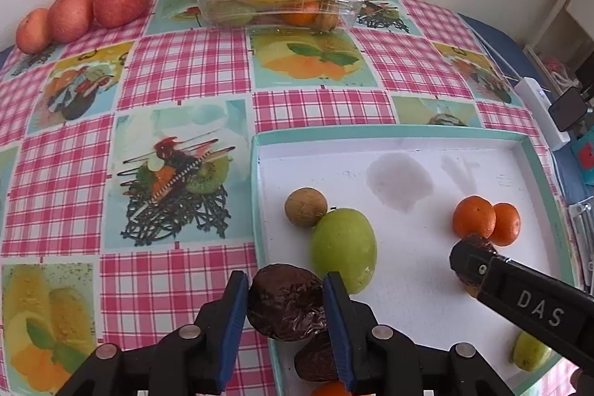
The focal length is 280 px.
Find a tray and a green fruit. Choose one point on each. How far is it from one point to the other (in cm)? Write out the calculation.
Tray: pixel (416, 294), depth ~ 17.3 cm
Green fruit: pixel (342, 242), depth ~ 14.7 cm
Offset across the image ~ 7.4 cm
Depth offset = 17.3 - 14.7 = 2.6 cm
Straight-line distance = sqrt(offset across the image**2 + depth offset**2) = sqrt(7.4**2 + 2.6**2) = 7.8 cm
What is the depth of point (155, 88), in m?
0.217
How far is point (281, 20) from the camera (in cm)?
25.7
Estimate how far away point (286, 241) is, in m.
0.181
